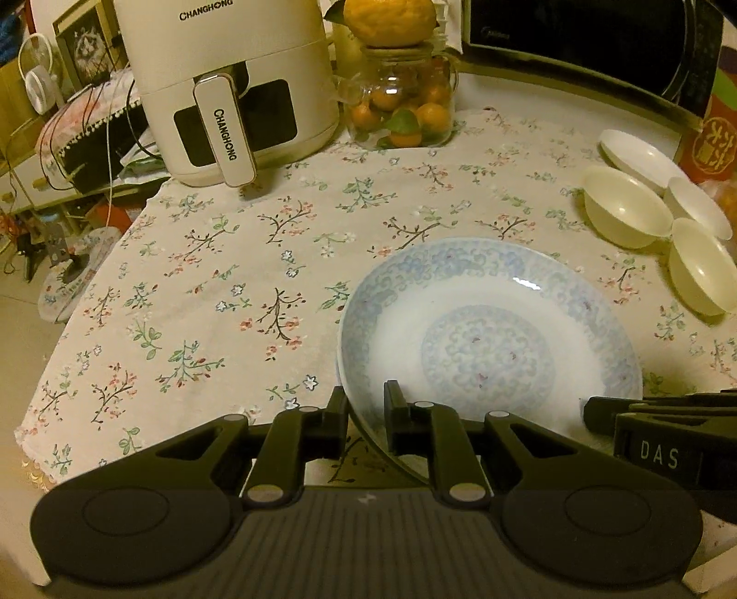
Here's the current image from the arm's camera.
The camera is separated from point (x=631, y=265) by 0.253 metres.
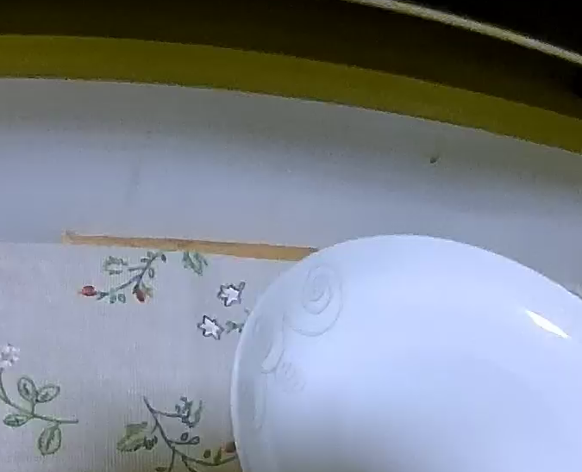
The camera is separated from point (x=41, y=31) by 0.202 metres.
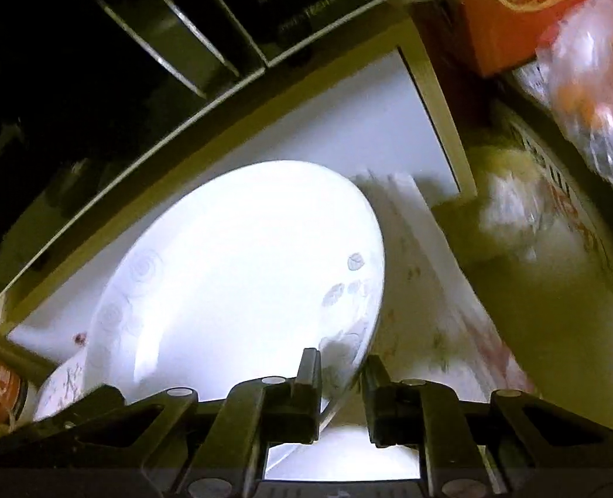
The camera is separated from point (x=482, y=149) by 0.511 metres.
